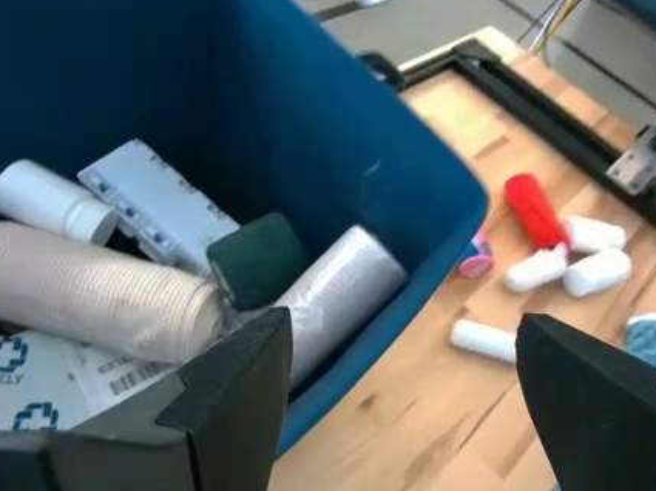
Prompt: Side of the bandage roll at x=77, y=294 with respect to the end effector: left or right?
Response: Left, as far as I can tell.

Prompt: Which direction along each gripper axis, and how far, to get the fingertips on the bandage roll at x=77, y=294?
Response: It's 17.8 cm left, 7.4 cm down and 17.1 cm forward in the gripper's frame.

